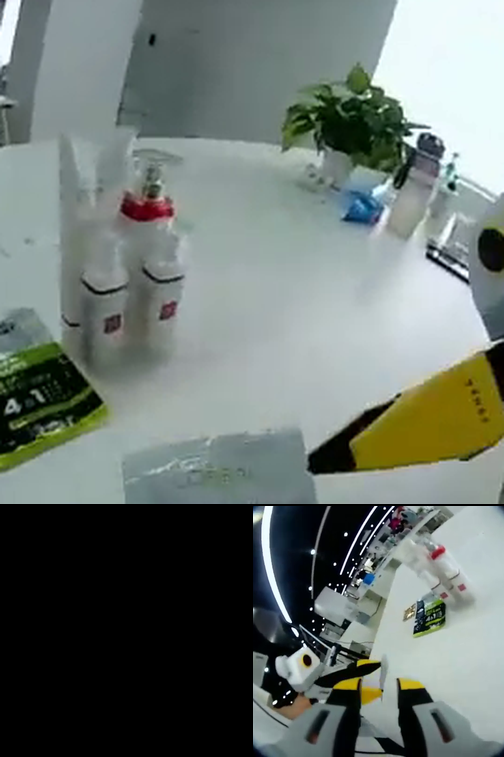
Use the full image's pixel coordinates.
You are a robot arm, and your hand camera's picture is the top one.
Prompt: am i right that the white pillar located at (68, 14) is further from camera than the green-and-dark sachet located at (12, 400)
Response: yes

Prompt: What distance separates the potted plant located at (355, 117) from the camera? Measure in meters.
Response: about 0.963 meters

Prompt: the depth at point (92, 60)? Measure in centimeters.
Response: about 231.6 centimeters

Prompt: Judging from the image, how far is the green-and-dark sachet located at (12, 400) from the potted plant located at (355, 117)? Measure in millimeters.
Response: about 971 millimeters

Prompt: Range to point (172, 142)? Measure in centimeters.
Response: about 120.5 centimeters

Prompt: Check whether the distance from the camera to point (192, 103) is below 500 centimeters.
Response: yes

